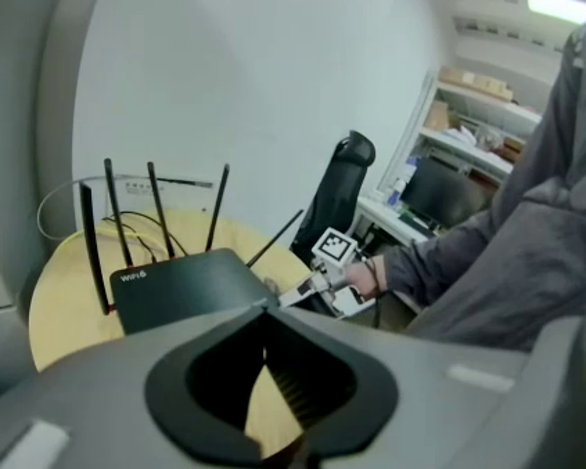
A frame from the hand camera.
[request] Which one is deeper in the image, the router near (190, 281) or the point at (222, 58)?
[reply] the point at (222, 58)
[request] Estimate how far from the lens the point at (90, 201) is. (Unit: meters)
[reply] approx. 0.158 meters
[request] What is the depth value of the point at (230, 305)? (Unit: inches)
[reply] approx. 12.9 inches
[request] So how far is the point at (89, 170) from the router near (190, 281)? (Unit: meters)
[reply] approx. 0.409 meters
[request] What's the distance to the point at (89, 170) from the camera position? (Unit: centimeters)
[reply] approx. 36.0 centimeters
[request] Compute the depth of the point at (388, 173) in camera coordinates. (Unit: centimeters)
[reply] approx. 172.5 centimeters
